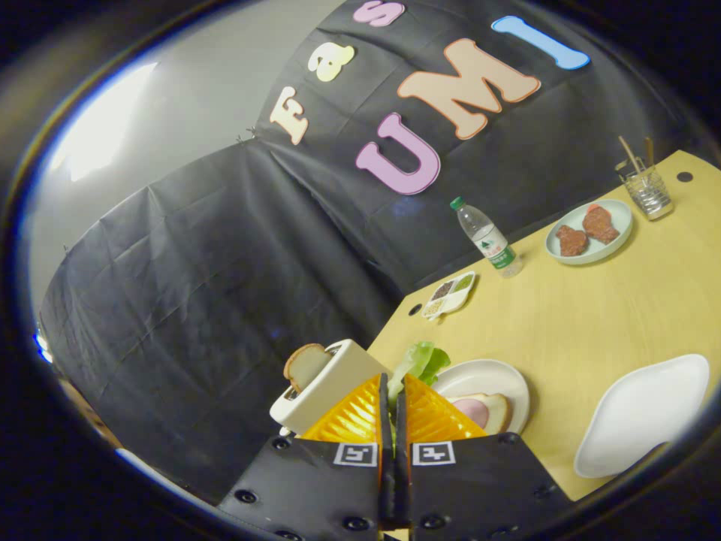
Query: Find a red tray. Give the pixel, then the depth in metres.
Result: not in the image
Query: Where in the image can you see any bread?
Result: (487, 411)
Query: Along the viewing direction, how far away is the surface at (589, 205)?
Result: 0.37 m
